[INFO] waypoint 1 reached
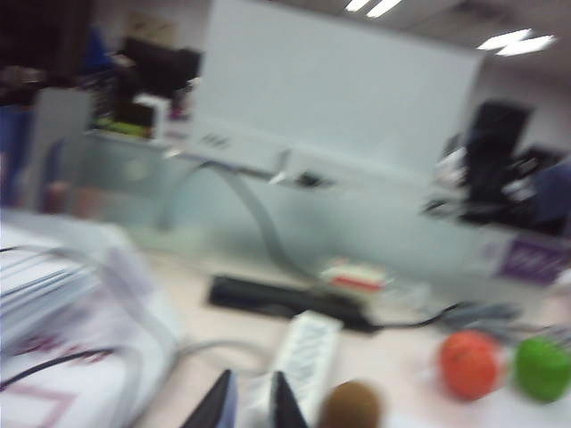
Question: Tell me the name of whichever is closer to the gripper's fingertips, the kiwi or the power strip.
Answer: kiwi

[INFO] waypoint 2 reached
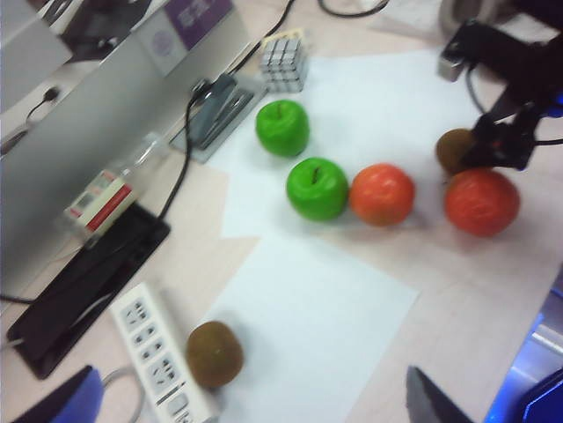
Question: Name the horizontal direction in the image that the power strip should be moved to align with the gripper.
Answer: right

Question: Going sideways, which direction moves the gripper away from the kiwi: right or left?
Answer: right

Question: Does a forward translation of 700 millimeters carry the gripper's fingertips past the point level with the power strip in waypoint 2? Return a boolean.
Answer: True

